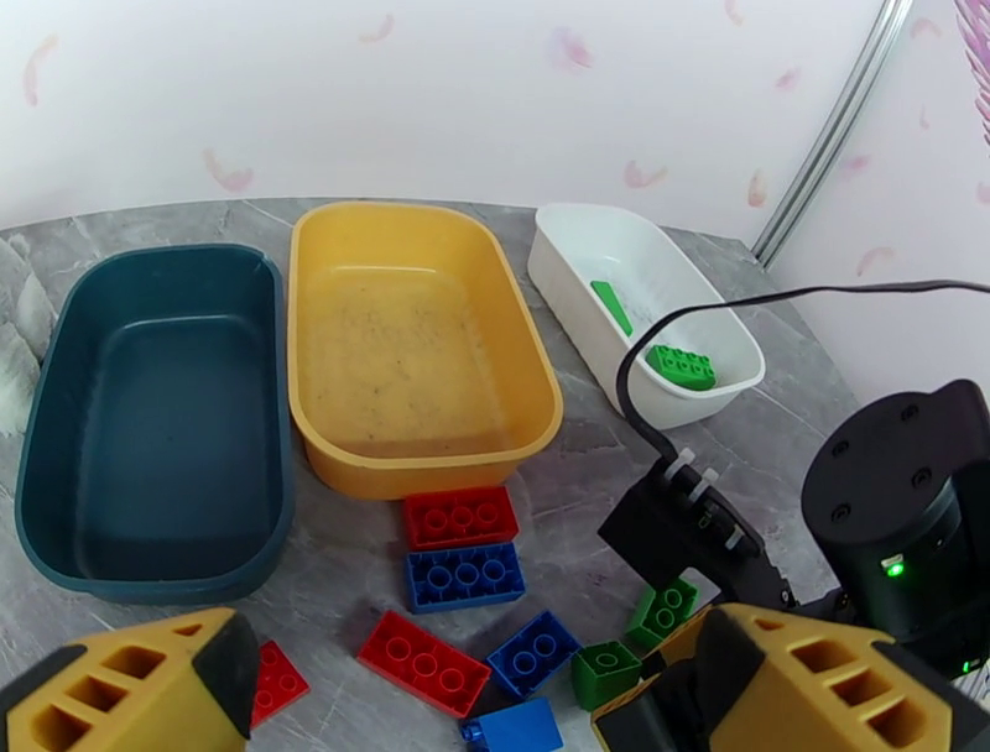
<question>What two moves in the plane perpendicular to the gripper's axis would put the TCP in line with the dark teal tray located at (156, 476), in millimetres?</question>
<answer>left 205 millimetres / down 91 millimetres</answer>
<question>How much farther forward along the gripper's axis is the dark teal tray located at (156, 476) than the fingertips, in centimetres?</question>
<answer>16.1 centimetres</answer>
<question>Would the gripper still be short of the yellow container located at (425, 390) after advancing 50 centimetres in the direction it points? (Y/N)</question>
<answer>N</answer>
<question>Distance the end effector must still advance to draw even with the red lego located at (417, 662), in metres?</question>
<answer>0.091 metres</answer>
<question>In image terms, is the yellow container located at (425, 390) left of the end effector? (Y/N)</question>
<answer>Y</answer>
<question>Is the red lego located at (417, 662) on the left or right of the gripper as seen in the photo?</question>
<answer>left</answer>
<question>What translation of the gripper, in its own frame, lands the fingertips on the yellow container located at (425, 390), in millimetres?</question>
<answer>left 41 millimetres / down 89 millimetres / forward 274 millimetres</answer>
